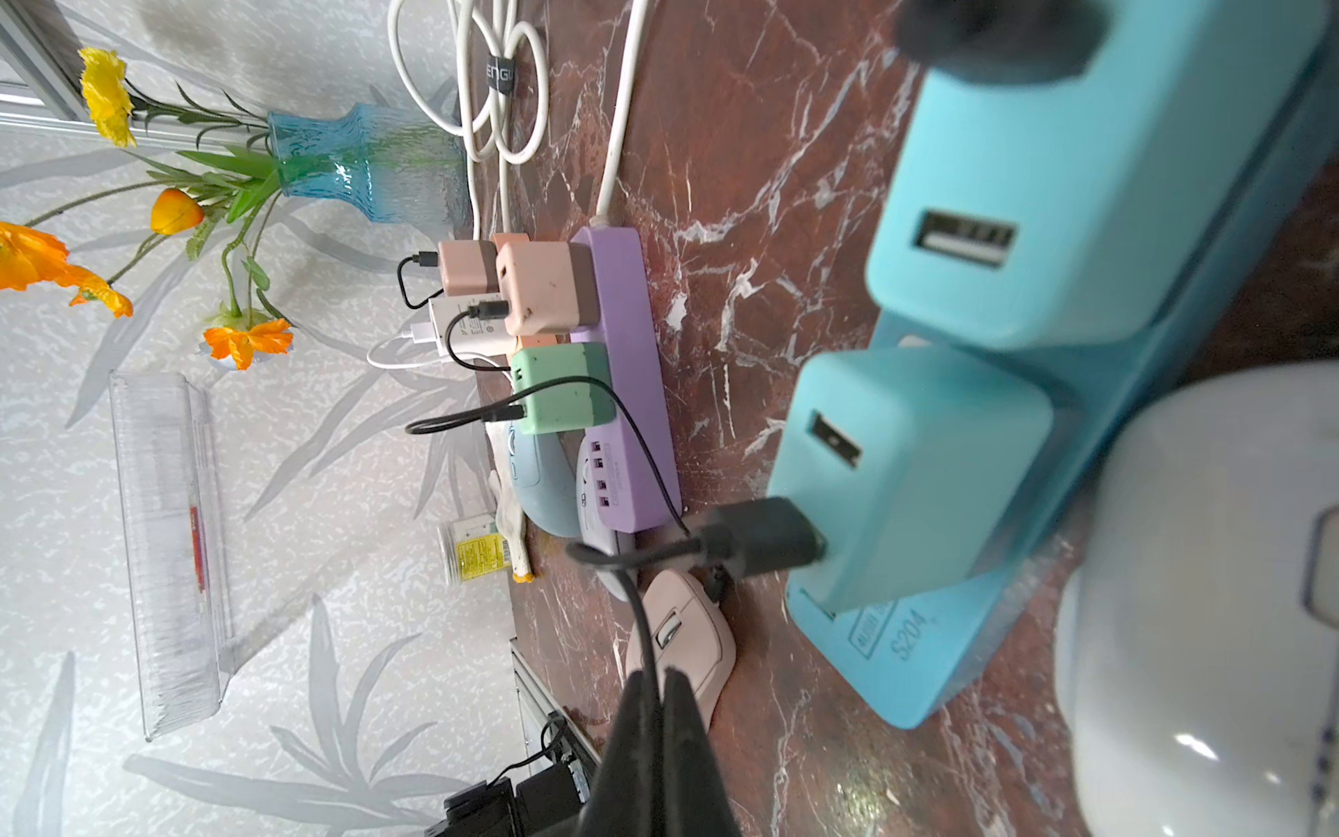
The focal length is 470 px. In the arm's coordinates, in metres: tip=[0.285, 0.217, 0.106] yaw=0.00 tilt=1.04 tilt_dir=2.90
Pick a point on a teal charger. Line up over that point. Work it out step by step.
Teal charger: pixel (913, 434)
Spot straight below the gripper: (937, 554)
Gap right in the picture ≈ 0.028 m (measured in the arm's xy plane; from this camera angle, the point appears left of the landing spot)
Gap up in the picture ≈ 0.053 m
Picture right, in the arm's axes = (cos(yaw), sin(yaw)) = (cos(0.00), sin(0.00)) = (1.000, 0.000)
Picture up, in the arm's axes = (-sin(yaw), cos(yaw)) = (0.000, 1.000)
Move = gap right × picture right + gap up × picture up = 0.028 × (1.000, 0.000) + 0.053 × (0.000, 1.000) = (0.028, 0.053) m
New position = tip + move = (0.285, 0.217) + (0.028, 0.053) = (0.313, 0.270) m
Length of the move = √(0.028² + 0.053²) = 0.060 m
Lined up before moving (within 0.02 m)? 0.060 ≥ 0.02, so no
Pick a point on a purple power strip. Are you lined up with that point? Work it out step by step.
Purple power strip: pixel (630, 507)
Spot straight below the gripper: (937, 554)
Gap right in the picture ≈ -0.140 m
Gap up in the picture ≈ -0.033 m (measured in the arm's xy plane; from this camera angle, the point appears above the landing spot)
Picture right, in the arm's axes = (cos(yaw), sin(yaw)) = (cos(0.00), sin(0.00)) = (1.000, 0.000)
Picture up, in the arm's axes = (-sin(yaw), cos(yaw)) = (0.000, 1.000)
Move = gap right × picture right + gap up × picture up = -0.140 × (1.000, 0.000) + (-0.033) × (0.000, 1.000) = (-0.140, -0.033) m
New position = tip + move = (0.285, 0.217) + (-0.140, -0.033) = (0.145, 0.184) m
Length of the move = √((-0.140)² + (-0.033)²) = 0.144 m
Lined up (within 0.02 m)? 0.144 ≥ 0.02, so no
